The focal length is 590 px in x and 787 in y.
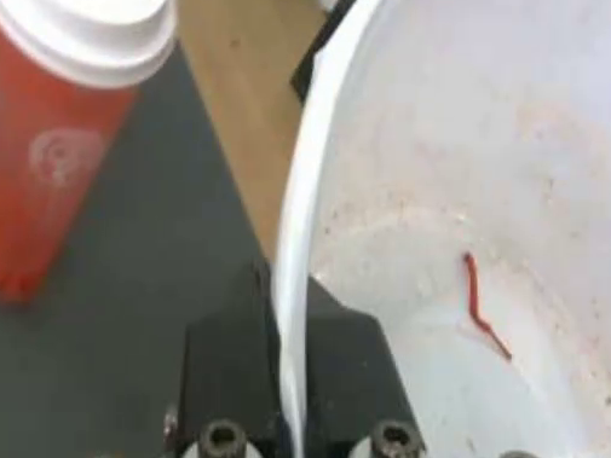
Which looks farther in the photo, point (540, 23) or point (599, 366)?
point (599, 366)

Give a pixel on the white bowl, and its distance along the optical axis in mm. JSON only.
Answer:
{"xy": [561, 198], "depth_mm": 217}

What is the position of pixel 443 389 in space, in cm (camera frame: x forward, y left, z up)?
(20.3, -4.6, -4.1)

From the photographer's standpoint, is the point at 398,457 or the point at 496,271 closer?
the point at 398,457

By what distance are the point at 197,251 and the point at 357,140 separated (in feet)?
1.02

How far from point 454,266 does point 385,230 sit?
0.100 ft

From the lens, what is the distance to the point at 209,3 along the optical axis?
0.63m

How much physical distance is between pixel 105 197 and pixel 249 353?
14.58 inches

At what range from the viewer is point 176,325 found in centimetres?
43.4

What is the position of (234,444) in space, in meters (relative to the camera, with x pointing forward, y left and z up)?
(0.088, 0.011, -0.025)

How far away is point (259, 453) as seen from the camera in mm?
92

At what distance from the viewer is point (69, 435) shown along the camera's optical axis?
13.80 inches

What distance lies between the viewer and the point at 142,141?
0.49 meters

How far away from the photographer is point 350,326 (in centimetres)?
11.8

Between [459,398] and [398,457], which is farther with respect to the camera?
[459,398]

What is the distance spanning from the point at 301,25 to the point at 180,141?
254 mm

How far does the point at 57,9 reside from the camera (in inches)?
9.19

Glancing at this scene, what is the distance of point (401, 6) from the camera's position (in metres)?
0.16
